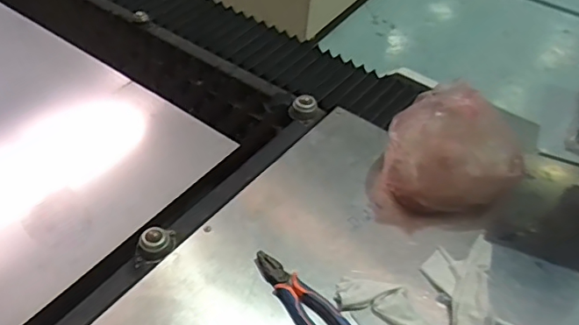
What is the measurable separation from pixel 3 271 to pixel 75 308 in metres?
0.122

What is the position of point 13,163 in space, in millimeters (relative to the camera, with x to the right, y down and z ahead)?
(-497, 0, 899)

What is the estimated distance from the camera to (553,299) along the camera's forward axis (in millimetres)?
823

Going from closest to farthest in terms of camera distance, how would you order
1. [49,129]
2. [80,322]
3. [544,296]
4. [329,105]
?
[80,322] → [544,296] → [49,129] → [329,105]

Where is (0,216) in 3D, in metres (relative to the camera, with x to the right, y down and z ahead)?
(-0.468, 0.087, 0.799)

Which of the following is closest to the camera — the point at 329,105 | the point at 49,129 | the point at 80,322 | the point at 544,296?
the point at 80,322

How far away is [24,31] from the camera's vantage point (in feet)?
3.605

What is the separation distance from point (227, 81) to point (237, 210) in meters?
0.355

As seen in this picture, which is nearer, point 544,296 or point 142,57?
point 544,296

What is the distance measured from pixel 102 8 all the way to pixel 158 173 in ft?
1.764

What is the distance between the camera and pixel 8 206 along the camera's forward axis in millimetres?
827

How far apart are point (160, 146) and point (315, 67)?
0.388 metres

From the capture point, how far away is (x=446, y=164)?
1.099 meters

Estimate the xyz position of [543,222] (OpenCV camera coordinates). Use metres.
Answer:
(0.487, 0.118, 1.077)

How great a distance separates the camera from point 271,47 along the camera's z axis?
4.259ft

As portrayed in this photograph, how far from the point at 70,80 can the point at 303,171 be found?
1.715 ft

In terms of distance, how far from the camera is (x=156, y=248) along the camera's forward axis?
80.1cm

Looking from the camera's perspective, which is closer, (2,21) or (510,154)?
(510,154)

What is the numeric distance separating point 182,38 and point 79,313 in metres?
0.674

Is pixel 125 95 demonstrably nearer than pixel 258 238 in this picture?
No

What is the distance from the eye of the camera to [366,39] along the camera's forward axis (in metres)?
2.585

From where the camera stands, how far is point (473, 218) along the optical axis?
1.166 m

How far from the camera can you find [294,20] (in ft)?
7.617
